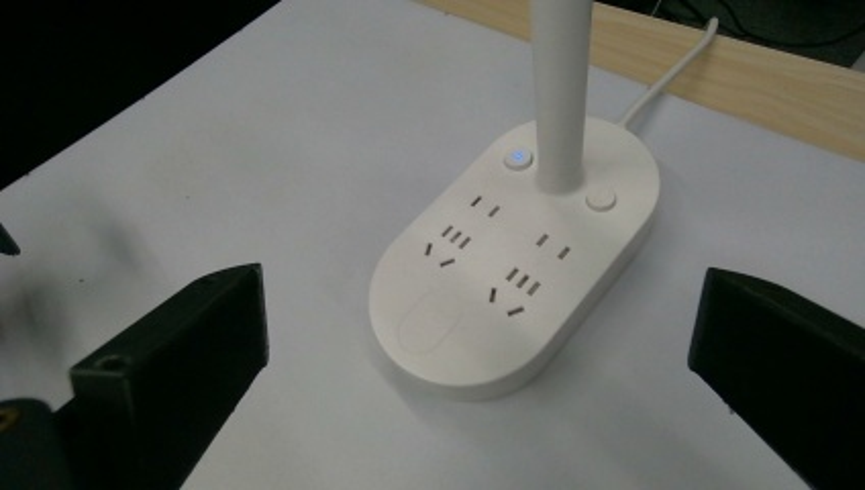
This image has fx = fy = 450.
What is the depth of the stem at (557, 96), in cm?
18.5
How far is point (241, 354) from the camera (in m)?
0.083
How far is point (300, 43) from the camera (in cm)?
43.6
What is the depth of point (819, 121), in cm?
27.8
